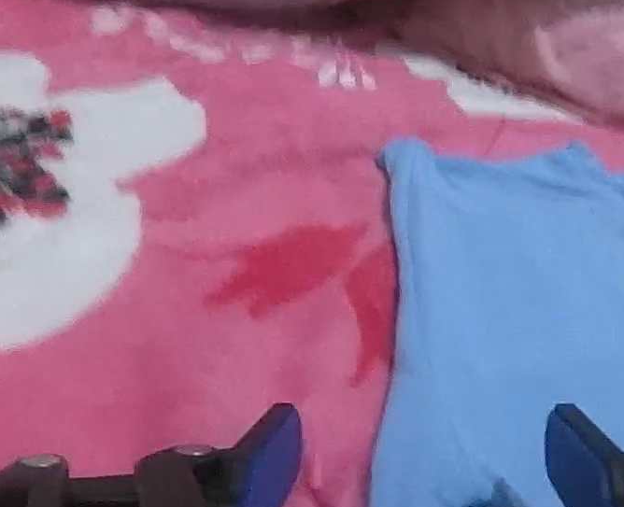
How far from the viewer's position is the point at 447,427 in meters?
0.18

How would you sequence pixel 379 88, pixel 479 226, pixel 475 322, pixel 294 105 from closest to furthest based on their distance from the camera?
pixel 475 322
pixel 479 226
pixel 294 105
pixel 379 88

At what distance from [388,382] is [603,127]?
12.92 inches

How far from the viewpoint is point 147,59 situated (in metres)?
0.38

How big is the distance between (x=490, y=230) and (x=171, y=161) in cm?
13.8

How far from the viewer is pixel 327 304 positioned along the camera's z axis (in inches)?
9.04

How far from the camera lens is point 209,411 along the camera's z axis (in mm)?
179

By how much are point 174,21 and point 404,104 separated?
0.17 meters

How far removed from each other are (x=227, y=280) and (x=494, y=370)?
91 millimetres

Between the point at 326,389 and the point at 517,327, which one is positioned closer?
the point at 326,389

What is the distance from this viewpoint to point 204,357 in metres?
0.20

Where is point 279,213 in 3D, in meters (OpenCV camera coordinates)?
(-0.013, -0.016, 0.272)

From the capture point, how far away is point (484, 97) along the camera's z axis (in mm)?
450

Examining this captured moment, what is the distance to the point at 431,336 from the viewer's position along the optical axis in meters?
0.22

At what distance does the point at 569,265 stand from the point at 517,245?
0.076ft

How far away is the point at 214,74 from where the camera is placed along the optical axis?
1.234 feet

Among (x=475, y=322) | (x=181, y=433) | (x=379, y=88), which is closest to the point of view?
(x=181, y=433)

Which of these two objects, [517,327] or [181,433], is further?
[517,327]

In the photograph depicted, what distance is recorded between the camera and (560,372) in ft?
0.70

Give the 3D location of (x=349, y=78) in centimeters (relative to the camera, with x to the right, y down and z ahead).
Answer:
(2.2, -10.7, 42.1)

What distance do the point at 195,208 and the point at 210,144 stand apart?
5.4 centimetres

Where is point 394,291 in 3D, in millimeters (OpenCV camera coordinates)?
(29, 13, 244)

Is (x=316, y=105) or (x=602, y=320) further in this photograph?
(x=316, y=105)
